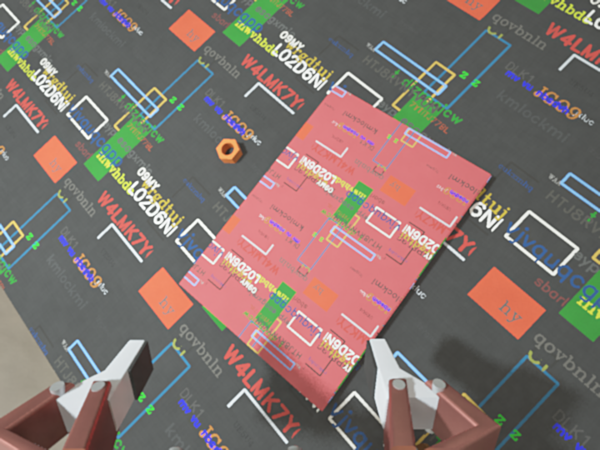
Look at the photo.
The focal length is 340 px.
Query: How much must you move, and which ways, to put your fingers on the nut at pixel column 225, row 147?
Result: 3.8cm to the left, 7.1cm up, 14.6cm forward
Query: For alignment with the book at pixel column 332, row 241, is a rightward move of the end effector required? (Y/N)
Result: Y
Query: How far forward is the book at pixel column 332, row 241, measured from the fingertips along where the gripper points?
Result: 8.5cm
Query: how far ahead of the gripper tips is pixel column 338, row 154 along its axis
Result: 12.0cm
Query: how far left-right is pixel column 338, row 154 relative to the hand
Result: 4.8cm to the right
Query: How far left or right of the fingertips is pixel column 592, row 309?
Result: 19.7cm to the right
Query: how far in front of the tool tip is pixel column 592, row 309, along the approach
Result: 4.6cm
